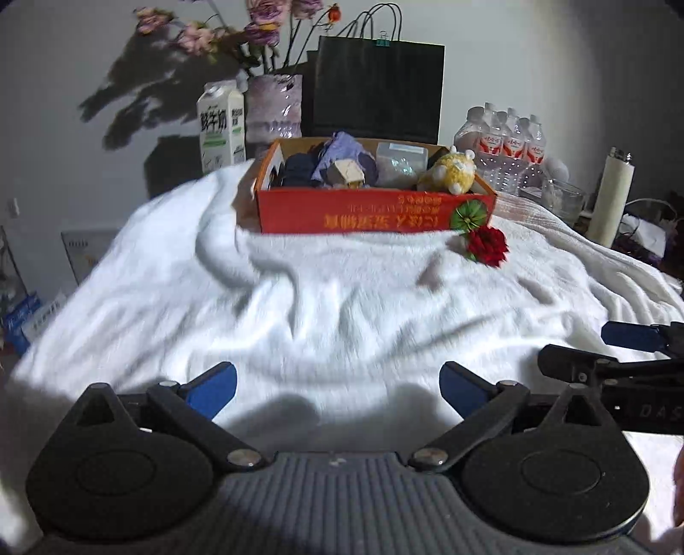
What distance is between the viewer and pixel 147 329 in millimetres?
243

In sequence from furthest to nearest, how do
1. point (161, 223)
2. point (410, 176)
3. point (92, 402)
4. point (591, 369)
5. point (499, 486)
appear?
point (410, 176), point (161, 223), point (591, 369), point (92, 402), point (499, 486)

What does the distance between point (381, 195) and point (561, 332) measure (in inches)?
10.29

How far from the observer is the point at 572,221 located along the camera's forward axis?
441 millimetres

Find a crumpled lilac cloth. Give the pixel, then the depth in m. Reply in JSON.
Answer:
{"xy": [342, 152], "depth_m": 0.497}

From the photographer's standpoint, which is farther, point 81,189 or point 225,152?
point 81,189

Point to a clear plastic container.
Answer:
(399, 164)

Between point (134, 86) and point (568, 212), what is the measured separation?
106.0 cm

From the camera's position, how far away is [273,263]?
0.341 metres

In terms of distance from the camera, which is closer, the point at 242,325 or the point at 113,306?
the point at 242,325

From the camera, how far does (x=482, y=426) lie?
0.069m

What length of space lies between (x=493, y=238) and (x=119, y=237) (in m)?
0.477

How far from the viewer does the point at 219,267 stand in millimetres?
333

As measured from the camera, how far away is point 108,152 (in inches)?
28.01

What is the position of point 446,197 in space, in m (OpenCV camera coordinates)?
(0.139, -0.114, 0.387)

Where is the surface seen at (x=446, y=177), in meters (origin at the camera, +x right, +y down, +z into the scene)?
(0.137, -0.138, 0.375)

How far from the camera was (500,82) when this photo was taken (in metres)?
0.568

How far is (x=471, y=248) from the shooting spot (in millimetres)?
369

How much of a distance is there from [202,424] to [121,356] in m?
0.208
